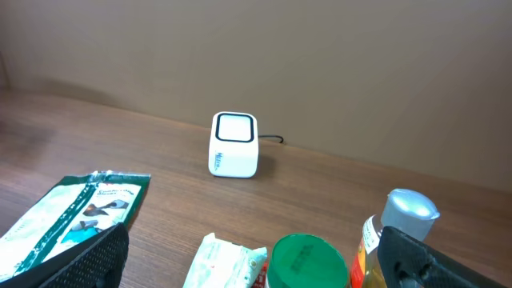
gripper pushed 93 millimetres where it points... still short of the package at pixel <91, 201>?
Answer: yep
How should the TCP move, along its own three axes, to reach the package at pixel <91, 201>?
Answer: Move 22.6 centimetres left, 15.0 centimetres down and 21.7 centimetres forward.
